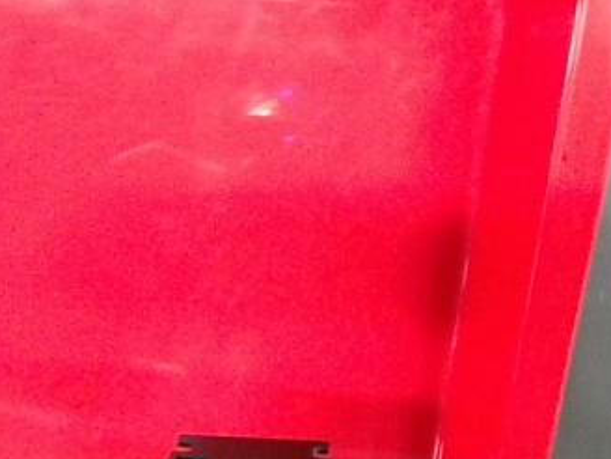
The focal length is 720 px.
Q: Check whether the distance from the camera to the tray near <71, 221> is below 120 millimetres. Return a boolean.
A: false
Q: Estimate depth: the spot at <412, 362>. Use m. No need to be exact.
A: 0.21 metres, roughly.
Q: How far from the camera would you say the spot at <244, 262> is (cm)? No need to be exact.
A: Close to 20 centimetres.
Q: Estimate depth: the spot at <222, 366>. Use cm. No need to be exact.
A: Roughly 21 centimetres.
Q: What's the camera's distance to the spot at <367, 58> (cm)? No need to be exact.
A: The depth is 19 centimetres.
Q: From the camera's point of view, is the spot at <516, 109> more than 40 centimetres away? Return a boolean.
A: false
